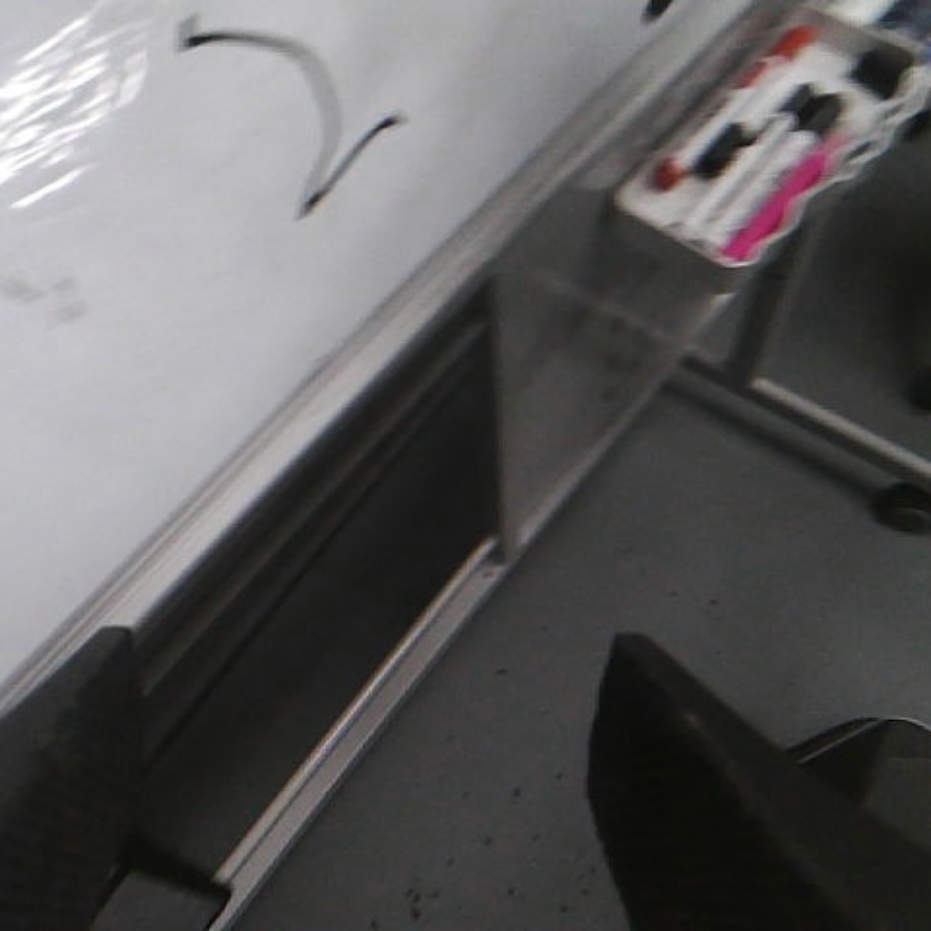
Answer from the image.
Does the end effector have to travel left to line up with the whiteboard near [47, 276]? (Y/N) Y
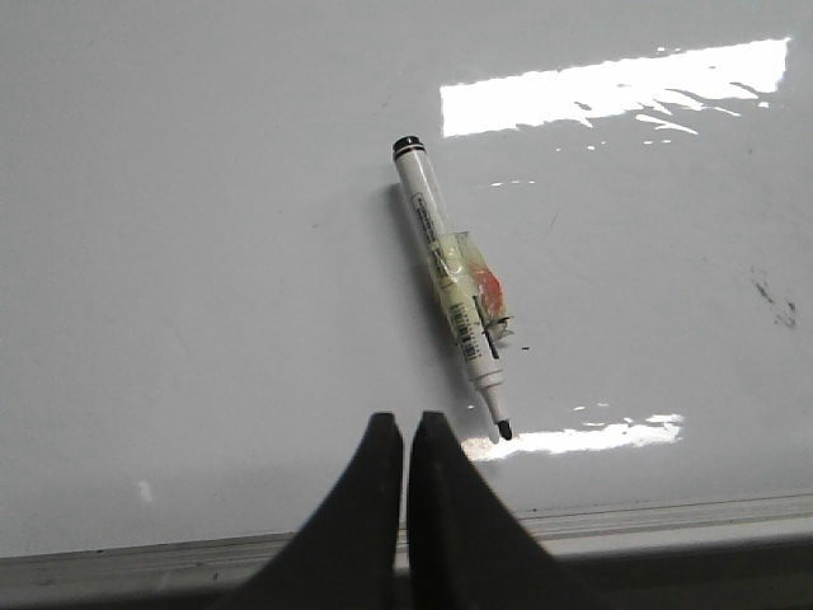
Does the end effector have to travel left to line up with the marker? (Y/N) N
